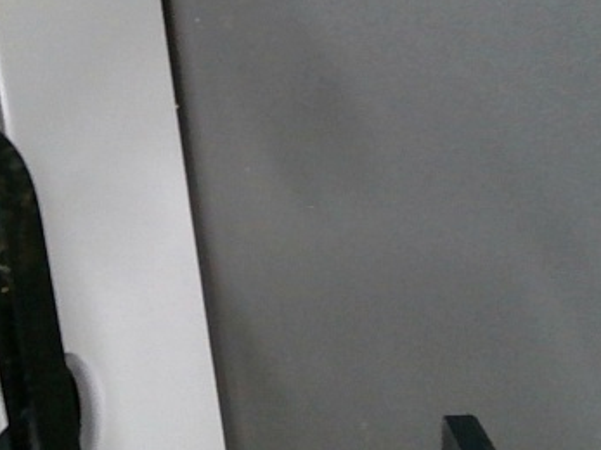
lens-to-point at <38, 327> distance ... 12.2 centimeters
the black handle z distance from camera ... 11.7 centimeters
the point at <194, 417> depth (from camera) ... 27.0 centimeters
